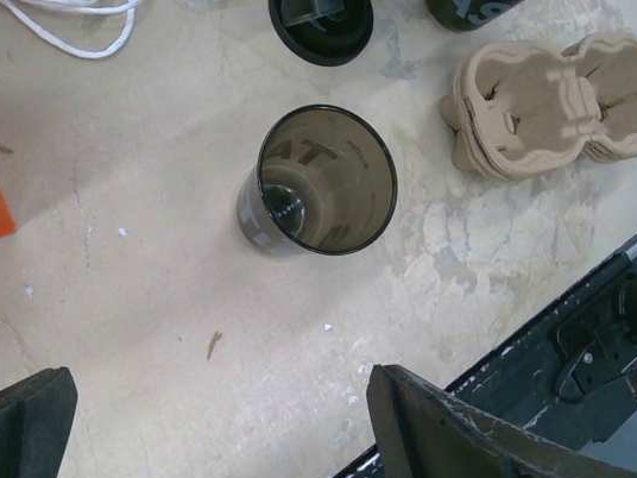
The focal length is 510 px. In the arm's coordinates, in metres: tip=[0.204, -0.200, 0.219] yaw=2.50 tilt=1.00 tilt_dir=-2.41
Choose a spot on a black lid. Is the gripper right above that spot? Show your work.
Black lid: pixel (328, 38)
Spot straight below the gripper: (147, 366)
Gap right in the picture ≈ 0.127 m
Gap up in the picture ≈ 0.251 m
Picture right, in the arm's axes = (cos(yaw), sin(yaw)) = (cos(2.50), sin(2.50)) = (-0.801, 0.598)
Picture up, in the arm's axes = (-sin(yaw), cos(yaw)) = (-0.598, -0.801)
Move = gap right × picture right + gap up × picture up = 0.127 × (-0.801, 0.598) + 0.251 × (-0.598, -0.801) = (-0.252, -0.125) m
Goal = tip + move = (0.204, -0.200) + (-0.252, -0.125) = (-0.048, -0.325) m
Length of the move = √((-0.252)² + (-0.125)²) = 0.281 m
Lined up (within 0.02 m)? 0.281 ≥ 0.02, so no
